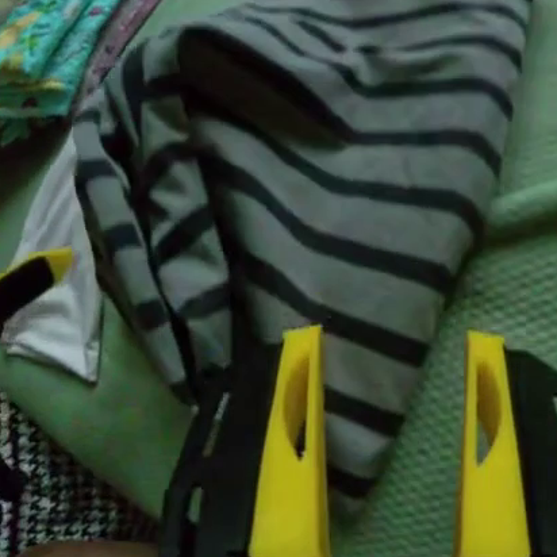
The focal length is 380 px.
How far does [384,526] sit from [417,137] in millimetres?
206

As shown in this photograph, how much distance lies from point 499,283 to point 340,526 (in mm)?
158

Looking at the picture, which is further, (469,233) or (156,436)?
(156,436)

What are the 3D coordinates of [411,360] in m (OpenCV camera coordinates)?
(0.062, 0.038, 0.167)

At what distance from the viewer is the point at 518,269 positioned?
0.163m

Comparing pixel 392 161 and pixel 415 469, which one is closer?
pixel 415 469

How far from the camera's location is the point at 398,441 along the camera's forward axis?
173mm

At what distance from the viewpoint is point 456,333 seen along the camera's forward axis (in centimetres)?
17.3

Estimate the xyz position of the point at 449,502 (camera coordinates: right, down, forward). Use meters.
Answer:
(0.078, 0.108, 0.147)

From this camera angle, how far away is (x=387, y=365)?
0.168 m

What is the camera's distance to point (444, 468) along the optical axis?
0.507 ft

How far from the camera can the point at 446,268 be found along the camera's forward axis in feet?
0.545

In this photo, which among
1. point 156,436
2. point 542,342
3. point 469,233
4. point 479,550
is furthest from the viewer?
point 156,436

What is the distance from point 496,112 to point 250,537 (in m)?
0.214

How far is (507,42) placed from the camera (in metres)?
0.175

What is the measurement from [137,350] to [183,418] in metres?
0.077

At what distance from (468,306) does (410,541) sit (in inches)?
4.98

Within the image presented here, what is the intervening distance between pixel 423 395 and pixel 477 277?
2.66 inches

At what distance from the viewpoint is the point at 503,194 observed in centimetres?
17.7

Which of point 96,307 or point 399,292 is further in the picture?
point 96,307

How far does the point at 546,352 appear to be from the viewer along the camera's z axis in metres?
0.144

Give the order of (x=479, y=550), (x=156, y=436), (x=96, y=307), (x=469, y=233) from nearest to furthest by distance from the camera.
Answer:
(x=479, y=550) → (x=469, y=233) → (x=156, y=436) → (x=96, y=307)

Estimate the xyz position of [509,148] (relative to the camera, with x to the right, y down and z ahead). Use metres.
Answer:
(0.125, -0.081, 0.184)
